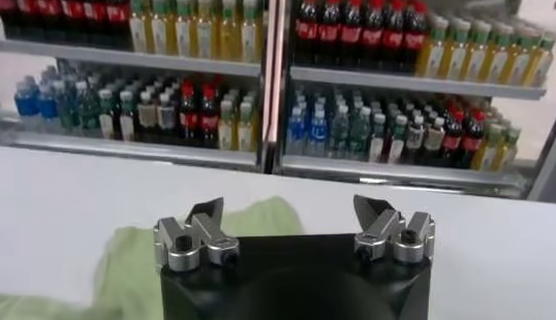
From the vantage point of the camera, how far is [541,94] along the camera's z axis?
112.9 cm

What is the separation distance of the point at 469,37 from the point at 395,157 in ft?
1.566

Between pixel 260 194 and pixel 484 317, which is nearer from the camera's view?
pixel 484 317

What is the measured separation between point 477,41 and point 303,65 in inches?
23.15

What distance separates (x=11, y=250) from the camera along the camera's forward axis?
0.276m

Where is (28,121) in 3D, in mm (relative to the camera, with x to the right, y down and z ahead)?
(-906, -141, 1274)

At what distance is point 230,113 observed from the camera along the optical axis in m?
1.244

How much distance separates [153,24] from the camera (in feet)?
3.683

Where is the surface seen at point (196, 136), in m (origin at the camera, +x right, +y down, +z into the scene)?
(-0.301, -0.087, 1.286)

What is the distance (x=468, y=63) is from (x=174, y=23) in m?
1.003

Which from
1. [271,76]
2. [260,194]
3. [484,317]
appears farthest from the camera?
[271,76]

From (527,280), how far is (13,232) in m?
0.442

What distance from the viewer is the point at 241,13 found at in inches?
44.38

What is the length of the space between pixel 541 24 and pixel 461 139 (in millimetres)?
525

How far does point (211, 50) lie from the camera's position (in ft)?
3.779

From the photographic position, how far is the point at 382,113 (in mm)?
1313

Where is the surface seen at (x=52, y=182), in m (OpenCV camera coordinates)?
(-0.230, 0.023, 0.357)

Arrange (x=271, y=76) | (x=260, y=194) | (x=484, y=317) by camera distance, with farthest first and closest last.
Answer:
(x=271, y=76) → (x=260, y=194) → (x=484, y=317)

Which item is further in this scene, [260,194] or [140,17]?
[140,17]

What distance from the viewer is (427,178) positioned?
120.3 centimetres

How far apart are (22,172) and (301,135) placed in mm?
950

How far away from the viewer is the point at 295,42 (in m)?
1.117

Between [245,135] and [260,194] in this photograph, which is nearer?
[260,194]
